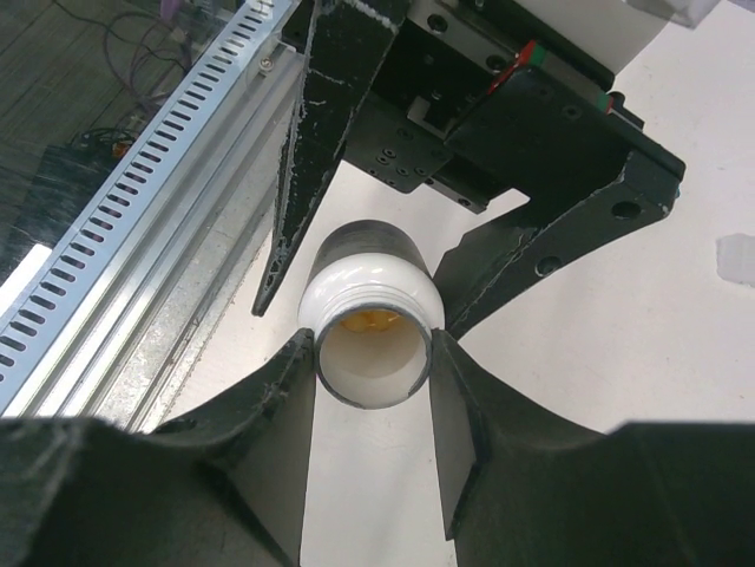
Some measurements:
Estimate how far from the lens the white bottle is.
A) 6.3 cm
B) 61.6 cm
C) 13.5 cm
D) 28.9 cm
C) 13.5 cm
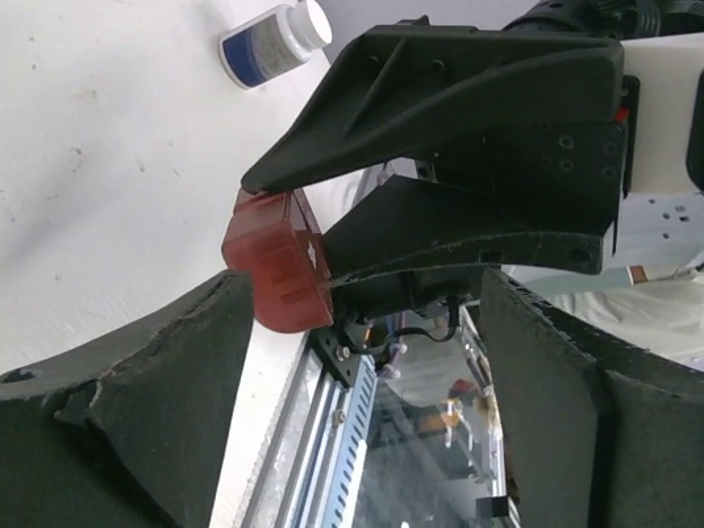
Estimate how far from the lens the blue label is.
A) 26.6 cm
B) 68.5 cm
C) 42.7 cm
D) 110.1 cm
C) 42.7 cm
